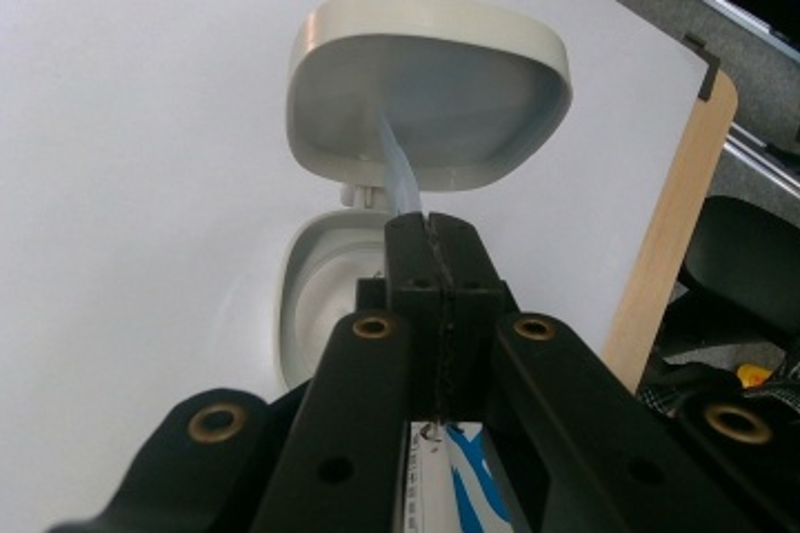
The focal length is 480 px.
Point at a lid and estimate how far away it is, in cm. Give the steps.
Pixel: (450, 65)
Endpoints: (290, 95), (570, 95)
Size in the image = 570 - 290 = 280 px
Physical size ≈ 7.2 cm
Distance from the camera = focal length * physical size / size in the image = 480 * 7.2 / 280 = 12.3 cm
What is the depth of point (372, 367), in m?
0.070
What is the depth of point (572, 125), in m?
0.328
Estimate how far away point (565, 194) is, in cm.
31.6
